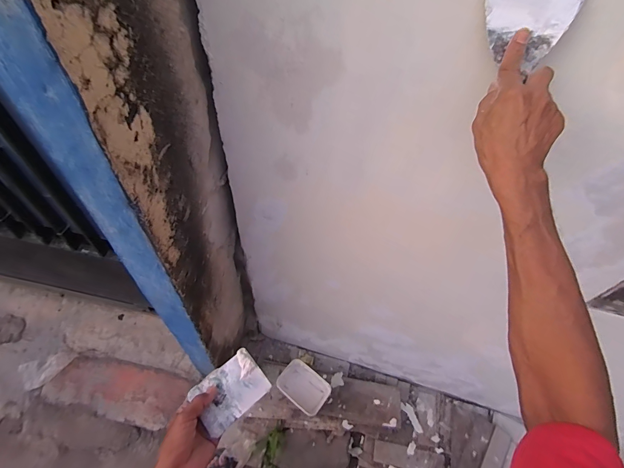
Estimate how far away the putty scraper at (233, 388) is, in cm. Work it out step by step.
Edges: (200, 421), (262, 370)
Physical size ≈ 12.4 cm
Size in the image = sqrt((262 - 200)^2 + (421 - 370)^2) = 80 px
Focal length ≈ 320 px
Depth = focal length * physical size / size in the image = 320 * 12.4 / 80 = 49.6 cm
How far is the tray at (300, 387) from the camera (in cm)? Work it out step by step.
Edges: (283, 369), (323, 404)
Physical size ≈ 21.8 cm
Size in the image = sqrt((323 - 283)^2 + (404 - 369)^2) = 53 px
Depth = focal length * physical size / size in the image = 320 * 21.8 / 53 = 131.6 cm
